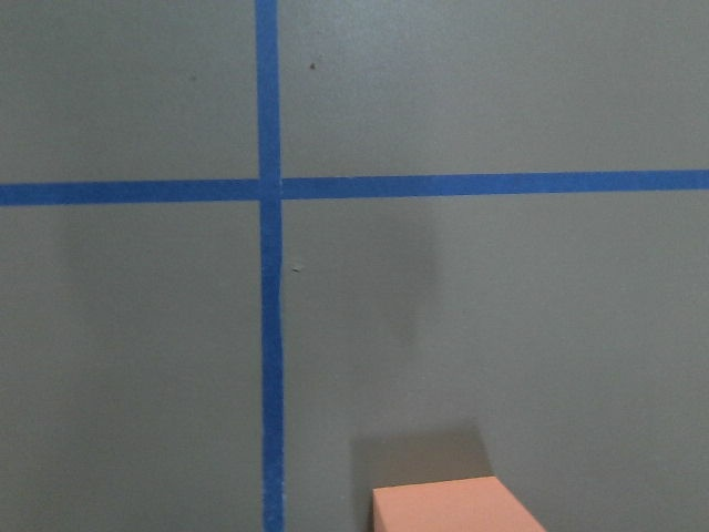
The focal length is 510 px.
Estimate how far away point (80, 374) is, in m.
0.232
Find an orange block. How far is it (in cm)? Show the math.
Position in the image: (469, 504)
Edge pixels: (373, 504), (520, 504)
Span in pixels = 520 - 373 = 147 px
Real span ~ 6.4 cm
Depth = focal length * real span / span in pixels = 510 * 6.4 / 147 = 22.2 cm
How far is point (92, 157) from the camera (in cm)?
23.1
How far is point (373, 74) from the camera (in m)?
0.244
